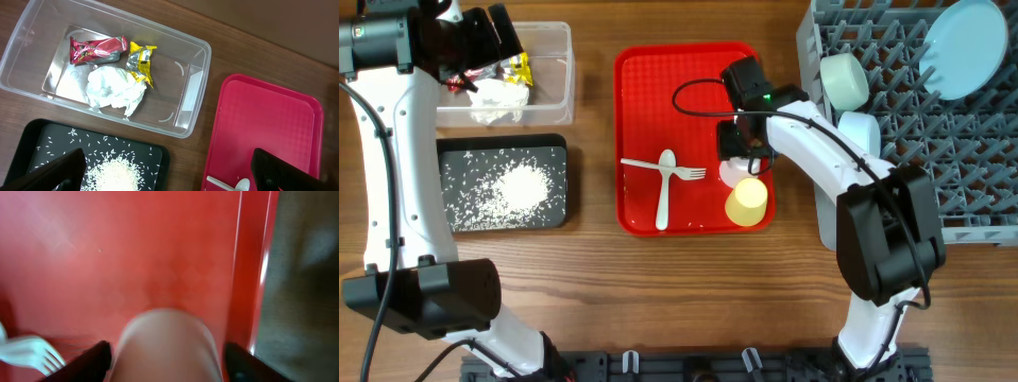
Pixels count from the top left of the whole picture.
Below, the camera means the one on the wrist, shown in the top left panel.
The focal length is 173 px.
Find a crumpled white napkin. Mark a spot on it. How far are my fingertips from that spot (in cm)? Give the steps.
Where the fingertips would meet: pixel (167, 156), depth ≈ 9.5 cm
Crumpled white napkin: pixel (114, 88), depth ≈ 35.2 cm
Forward = object depth - fingertip depth = 35.2 - 9.5 = 25.7 cm
Right of the fingertips ≈ -11.2 cm
Down from the fingertips ≈ -4.8 cm
Total distance = √(forward² + right² + down²) = √(25.7² + (-11.2)² + (-4.8)²) = 28.4 cm
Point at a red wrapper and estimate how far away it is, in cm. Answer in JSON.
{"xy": [98, 49], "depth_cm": 34.7}
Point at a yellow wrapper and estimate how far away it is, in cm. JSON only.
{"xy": [141, 62], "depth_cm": 35.4}
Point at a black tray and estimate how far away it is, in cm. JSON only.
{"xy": [153, 154], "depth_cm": 37.3}
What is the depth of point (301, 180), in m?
0.061
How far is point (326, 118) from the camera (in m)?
0.472
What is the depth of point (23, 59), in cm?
29.0
